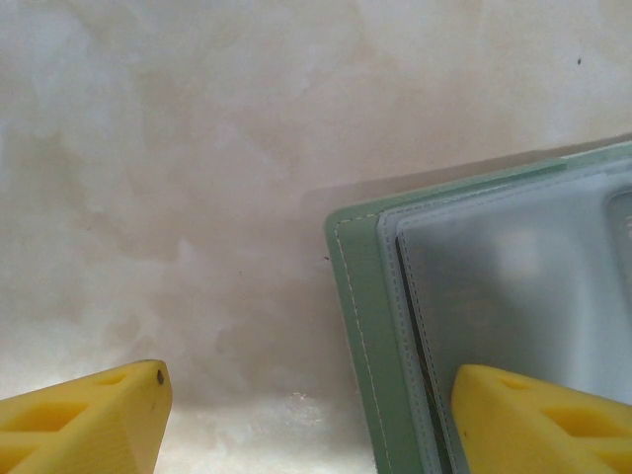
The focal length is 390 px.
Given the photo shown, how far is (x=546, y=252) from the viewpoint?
0.092 meters

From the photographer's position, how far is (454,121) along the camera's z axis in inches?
3.78

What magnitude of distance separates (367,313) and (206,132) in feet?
0.212

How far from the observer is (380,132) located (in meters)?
0.099

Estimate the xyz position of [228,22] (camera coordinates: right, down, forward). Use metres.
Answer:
(-0.022, -0.058, 0.103)

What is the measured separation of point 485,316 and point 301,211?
5.3cm

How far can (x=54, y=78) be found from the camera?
113 mm

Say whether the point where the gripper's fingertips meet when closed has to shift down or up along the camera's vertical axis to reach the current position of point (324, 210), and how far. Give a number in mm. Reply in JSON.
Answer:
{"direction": "up", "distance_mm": 42}

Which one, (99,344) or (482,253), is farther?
(99,344)

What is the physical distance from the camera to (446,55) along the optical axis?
0.095 meters

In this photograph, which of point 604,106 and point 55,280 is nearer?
point 604,106

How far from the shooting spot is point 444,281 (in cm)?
9.5

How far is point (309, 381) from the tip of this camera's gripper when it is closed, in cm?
1.5

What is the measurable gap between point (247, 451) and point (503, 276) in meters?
0.086

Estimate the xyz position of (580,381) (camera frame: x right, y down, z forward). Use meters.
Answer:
(0.066, 0.035, 0.094)

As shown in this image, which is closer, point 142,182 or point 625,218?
point 625,218

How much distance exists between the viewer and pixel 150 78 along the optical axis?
0.354ft

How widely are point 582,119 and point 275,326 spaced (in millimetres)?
93

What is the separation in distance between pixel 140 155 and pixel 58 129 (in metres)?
0.028

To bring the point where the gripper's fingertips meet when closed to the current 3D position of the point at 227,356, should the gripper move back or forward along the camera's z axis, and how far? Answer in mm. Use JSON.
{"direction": "forward", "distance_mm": 18}

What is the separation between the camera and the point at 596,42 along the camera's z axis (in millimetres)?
90

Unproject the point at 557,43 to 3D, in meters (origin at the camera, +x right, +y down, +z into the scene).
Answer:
(0.059, -0.047, 0.091)

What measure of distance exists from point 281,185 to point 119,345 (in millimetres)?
69

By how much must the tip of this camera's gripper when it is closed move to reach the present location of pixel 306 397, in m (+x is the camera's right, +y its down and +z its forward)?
(-0.002, 0.010, 0.015)

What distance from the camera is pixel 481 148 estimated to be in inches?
3.77
